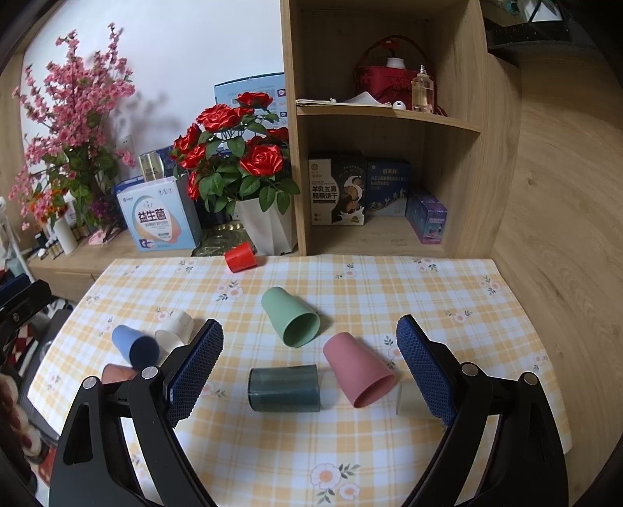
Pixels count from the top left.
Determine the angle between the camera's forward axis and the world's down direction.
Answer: 56°.
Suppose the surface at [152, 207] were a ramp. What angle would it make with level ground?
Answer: 89°.
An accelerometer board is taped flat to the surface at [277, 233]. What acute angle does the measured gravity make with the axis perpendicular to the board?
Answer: 80°.
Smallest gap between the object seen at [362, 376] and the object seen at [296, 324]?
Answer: 52 mm.
